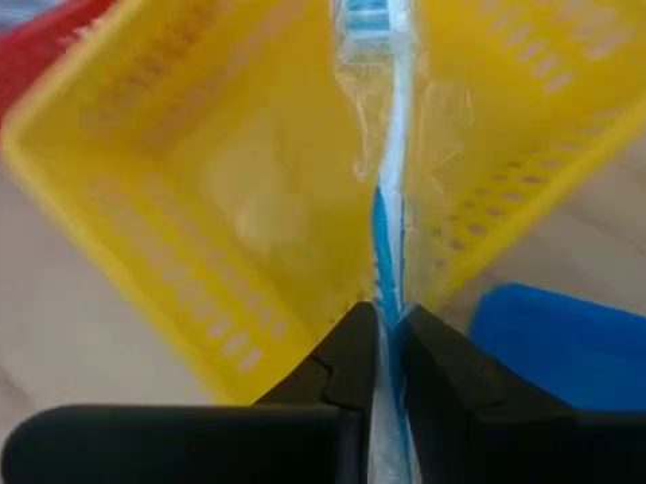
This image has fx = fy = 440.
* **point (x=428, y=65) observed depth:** 0.161 m
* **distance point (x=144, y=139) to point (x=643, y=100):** 0.160 m
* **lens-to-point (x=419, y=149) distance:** 0.160 m
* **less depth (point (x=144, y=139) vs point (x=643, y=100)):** point (x=643, y=100)
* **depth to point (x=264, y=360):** 0.133 m
